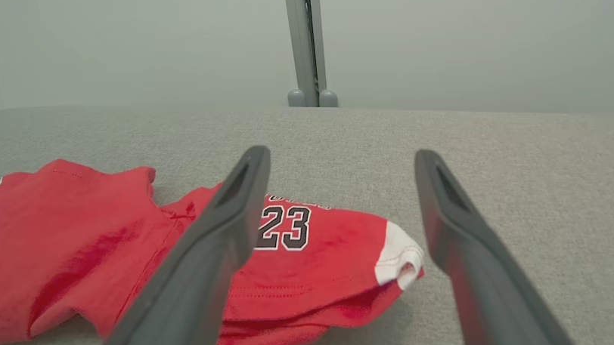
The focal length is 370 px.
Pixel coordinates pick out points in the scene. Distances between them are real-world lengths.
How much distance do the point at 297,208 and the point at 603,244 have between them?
0.746ft

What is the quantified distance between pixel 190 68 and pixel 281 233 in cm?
69.5

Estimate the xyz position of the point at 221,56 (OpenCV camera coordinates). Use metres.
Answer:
(-0.183, -0.248, 0.795)

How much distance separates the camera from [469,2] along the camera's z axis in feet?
1.971

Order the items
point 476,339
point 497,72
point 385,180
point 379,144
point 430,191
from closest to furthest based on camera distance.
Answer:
point 476,339 < point 430,191 < point 385,180 < point 379,144 < point 497,72

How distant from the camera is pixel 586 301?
0.226 m

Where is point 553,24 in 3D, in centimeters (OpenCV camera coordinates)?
(43.1, -25.8, 58.2)

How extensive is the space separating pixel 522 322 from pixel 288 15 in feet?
2.381

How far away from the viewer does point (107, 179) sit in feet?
1.101

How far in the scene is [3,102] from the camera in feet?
3.493

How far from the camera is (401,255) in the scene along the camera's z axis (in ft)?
0.632

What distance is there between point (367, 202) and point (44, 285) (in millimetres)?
228

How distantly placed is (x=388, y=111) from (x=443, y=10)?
0.297 meters

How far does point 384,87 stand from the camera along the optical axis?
2.453 ft

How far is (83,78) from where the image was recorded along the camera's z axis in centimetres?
93.8

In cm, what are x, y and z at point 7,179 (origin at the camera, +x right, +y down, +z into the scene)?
(-25.6, 0.5, 33.7)

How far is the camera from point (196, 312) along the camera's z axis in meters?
0.070

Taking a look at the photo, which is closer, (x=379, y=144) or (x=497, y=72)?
(x=379, y=144)

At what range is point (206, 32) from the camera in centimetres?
77.0

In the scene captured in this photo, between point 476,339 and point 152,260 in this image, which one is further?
point 152,260

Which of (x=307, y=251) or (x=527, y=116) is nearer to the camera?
(x=307, y=251)

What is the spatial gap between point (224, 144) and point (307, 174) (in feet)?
0.387

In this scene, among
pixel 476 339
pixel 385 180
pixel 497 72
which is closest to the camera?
pixel 476 339
